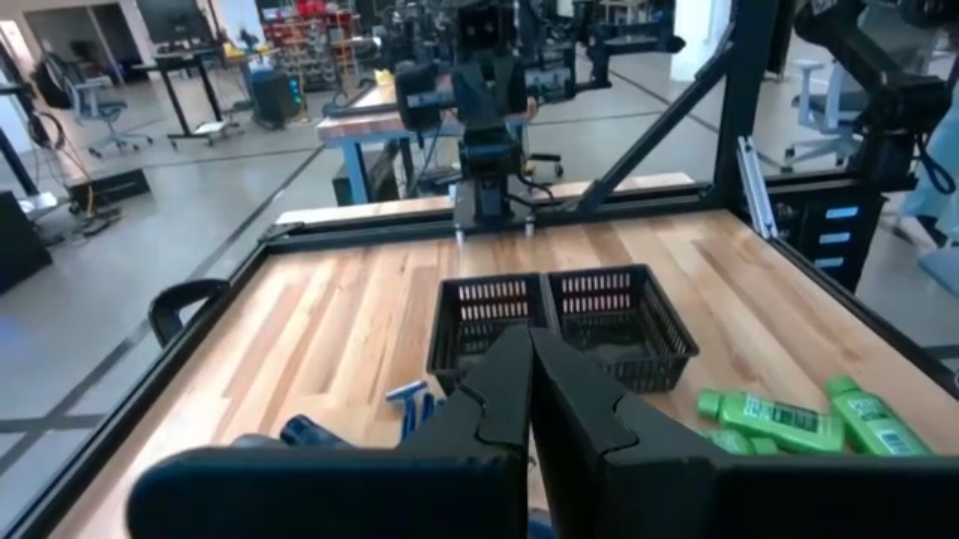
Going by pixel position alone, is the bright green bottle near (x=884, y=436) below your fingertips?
Yes.
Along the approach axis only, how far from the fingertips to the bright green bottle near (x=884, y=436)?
Roughly 180 millimeters ahead of the tips.
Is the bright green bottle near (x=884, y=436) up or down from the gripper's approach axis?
It's down in the gripper's frame.
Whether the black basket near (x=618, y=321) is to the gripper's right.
yes
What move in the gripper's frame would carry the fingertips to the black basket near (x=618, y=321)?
You'd move 136 millimeters right, 174 millimeters down and 382 millimeters forward.
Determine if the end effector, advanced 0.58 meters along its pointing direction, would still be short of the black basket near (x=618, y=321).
no
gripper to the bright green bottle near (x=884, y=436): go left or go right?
Right.
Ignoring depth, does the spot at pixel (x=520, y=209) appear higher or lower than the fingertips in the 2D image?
In the 2D image, the spot at pixel (x=520, y=209) appears higher than the fingertips.
